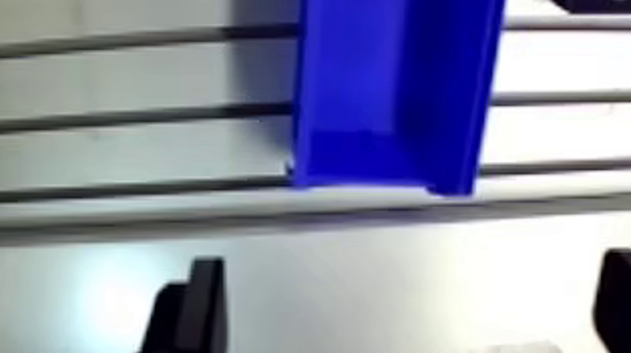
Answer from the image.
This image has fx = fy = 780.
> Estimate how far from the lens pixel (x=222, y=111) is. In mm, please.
480 millimetres.
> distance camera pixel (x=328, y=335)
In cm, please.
Roughly 54.1 centimetres from the viewpoint.
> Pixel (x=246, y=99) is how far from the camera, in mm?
I'd estimate 472 millimetres.
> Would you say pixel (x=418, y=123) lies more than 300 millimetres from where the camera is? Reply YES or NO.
YES
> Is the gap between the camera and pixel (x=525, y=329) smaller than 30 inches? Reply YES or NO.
YES
